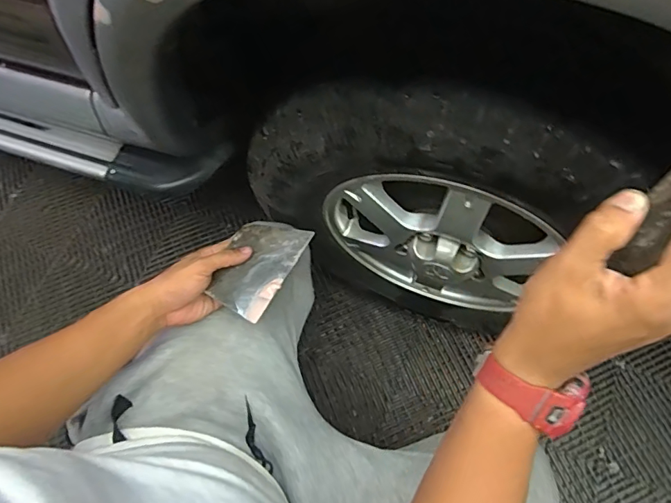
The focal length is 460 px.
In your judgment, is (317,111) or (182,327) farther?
(182,327)

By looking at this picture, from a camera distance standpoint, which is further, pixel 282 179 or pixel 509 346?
pixel 282 179

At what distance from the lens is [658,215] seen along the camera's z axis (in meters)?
0.268

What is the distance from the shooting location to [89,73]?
1.927 feet

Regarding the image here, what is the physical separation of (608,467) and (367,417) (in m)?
0.453

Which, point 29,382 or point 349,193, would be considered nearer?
point 29,382

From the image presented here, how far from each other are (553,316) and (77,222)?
1.110 meters

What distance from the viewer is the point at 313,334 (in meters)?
0.963

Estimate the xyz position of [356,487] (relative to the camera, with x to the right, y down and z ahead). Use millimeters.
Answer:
(25, 274, 533)

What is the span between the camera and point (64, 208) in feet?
3.708

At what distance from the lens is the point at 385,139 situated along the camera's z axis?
45.7 cm

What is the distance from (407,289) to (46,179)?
91.4cm

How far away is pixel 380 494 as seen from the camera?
20.91 inches

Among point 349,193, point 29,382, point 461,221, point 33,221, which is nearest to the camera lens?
point 29,382

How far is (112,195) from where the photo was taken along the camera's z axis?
1.134m

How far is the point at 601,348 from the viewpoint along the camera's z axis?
27.3 cm

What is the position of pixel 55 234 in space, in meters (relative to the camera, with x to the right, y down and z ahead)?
(-0.639, -0.039, 1.104)

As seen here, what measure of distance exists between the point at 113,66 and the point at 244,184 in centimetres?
57.1

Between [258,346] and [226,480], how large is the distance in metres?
0.188

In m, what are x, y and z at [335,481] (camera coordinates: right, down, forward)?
(0.001, 0.269, 0.537)

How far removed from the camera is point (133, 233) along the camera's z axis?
1089mm

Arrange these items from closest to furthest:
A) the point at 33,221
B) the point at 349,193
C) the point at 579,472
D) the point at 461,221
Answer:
the point at 461,221 < the point at 349,193 < the point at 579,472 < the point at 33,221

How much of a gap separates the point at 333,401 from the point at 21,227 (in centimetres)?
82.8
